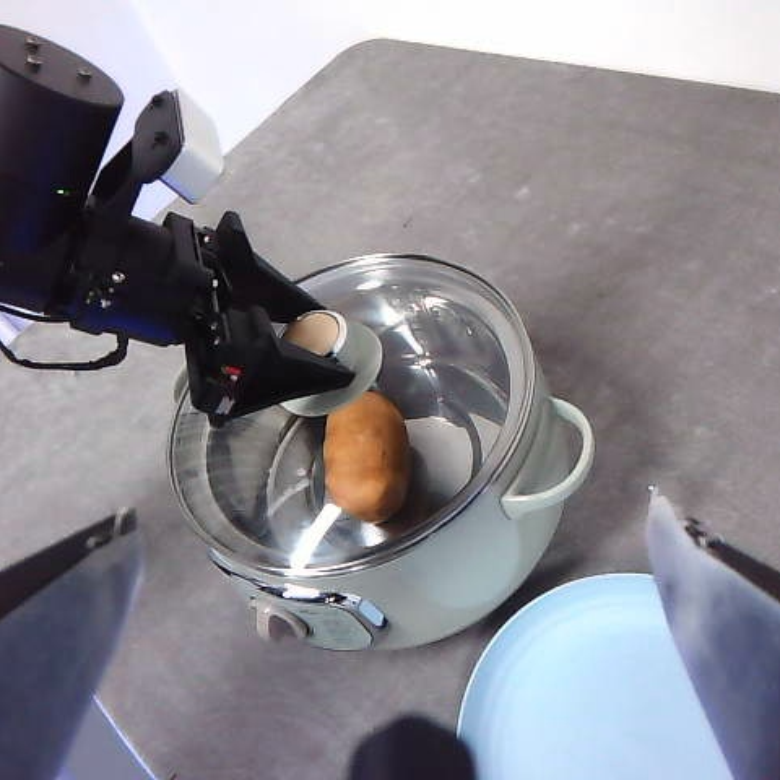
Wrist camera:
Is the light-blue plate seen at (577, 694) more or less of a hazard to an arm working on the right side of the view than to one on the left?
more
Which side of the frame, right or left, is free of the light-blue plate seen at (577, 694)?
left
